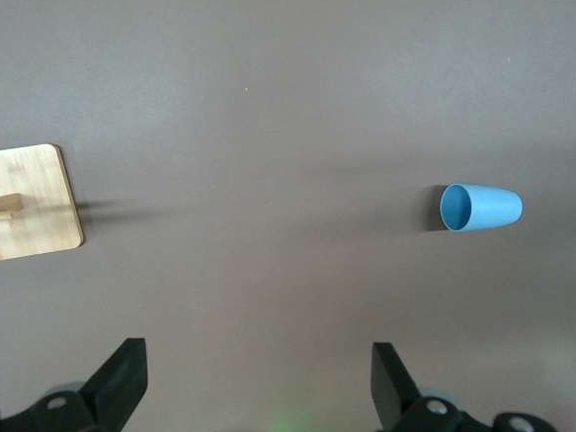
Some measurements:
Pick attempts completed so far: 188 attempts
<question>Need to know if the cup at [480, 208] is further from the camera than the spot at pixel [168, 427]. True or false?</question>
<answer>false</answer>
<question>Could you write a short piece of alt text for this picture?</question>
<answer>A robot gripper's view of a plain grey surface with two household items lying on it.</answer>
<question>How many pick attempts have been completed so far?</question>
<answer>188 attempts</answer>
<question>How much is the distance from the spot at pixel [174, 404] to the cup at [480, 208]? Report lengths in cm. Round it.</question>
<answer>61 cm</answer>
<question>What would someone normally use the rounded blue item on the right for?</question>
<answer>It's a cup, normally used for holding drinks.</answer>
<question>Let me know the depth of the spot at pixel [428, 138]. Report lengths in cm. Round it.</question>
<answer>63 cm</answer>
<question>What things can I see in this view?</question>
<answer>There's a blue cup on its side, part of a wooden board with a small wooden piece on it, and two black gripper fingers.</answer>
